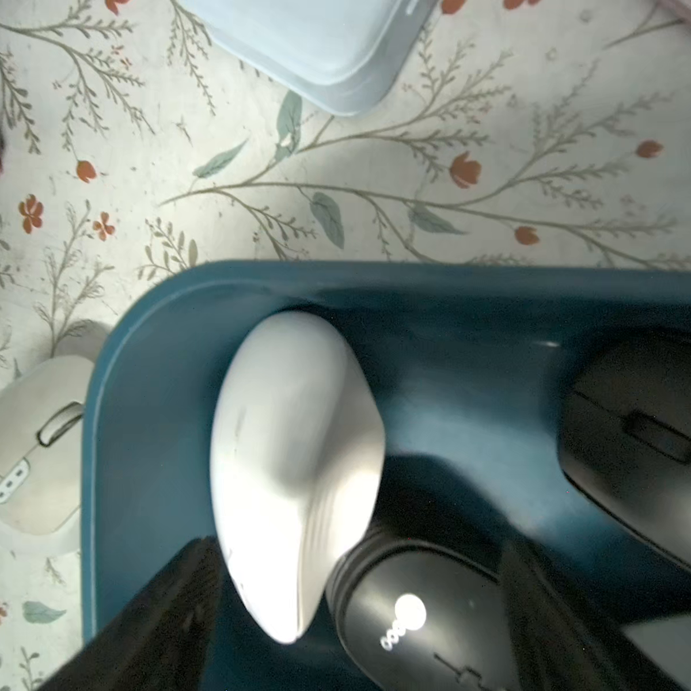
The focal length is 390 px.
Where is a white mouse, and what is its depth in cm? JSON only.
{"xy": [297, 428], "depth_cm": 11.2}
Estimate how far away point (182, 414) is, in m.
0.129
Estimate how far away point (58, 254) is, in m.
0.191
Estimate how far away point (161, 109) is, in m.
0.171
